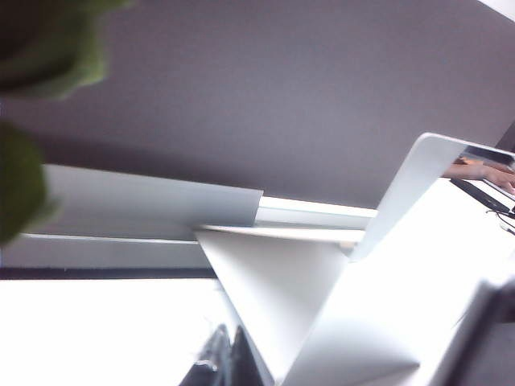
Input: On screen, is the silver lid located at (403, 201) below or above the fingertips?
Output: above
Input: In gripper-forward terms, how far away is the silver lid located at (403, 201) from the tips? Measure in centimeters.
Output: 11
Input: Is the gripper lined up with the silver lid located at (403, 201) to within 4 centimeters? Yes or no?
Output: no
